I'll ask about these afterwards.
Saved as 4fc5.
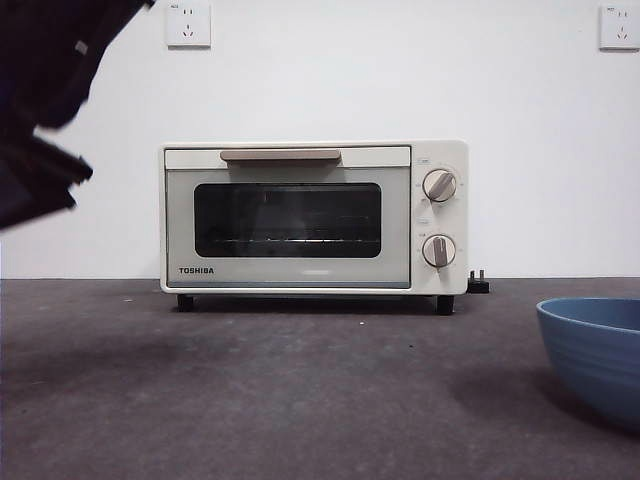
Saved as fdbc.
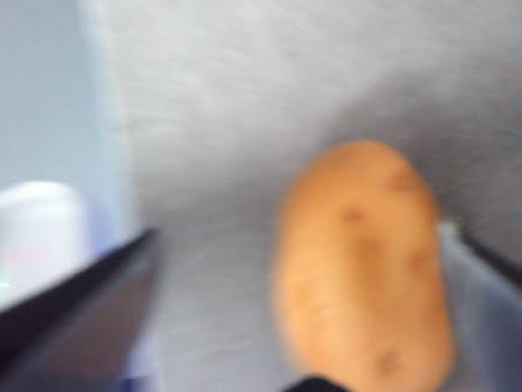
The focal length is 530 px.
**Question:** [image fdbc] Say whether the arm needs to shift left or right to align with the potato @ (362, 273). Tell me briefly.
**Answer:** The potato @ (362, 273) lies to the gripper's right.

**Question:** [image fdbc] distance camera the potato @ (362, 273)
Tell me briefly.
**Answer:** The potato @ (362, 273) has a depth from the camera of 16.2 centimeters.

